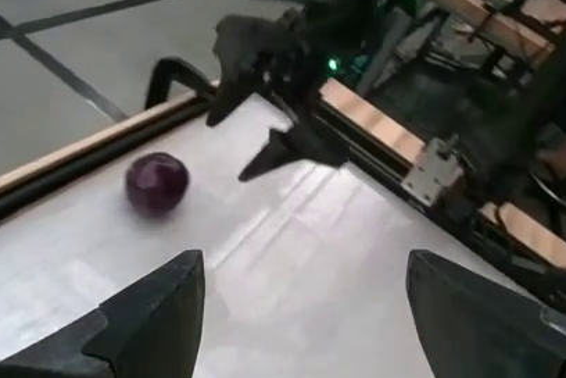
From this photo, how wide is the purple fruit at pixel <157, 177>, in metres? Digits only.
0.062

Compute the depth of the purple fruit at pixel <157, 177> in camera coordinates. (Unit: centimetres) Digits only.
45.9

